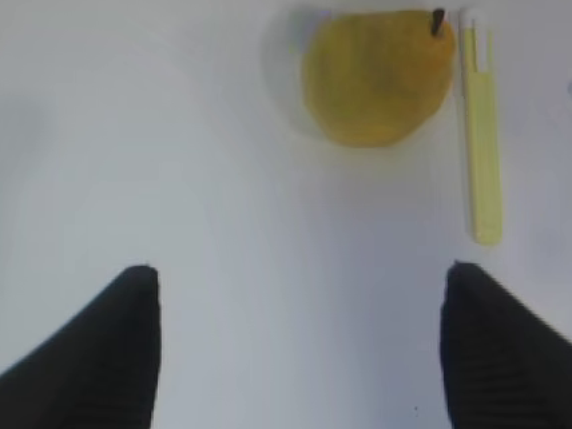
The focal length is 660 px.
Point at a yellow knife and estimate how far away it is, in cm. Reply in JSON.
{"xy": [479, 126], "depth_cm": 35.9}
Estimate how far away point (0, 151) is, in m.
0.342
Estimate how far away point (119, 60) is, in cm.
35.2
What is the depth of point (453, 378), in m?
0.114
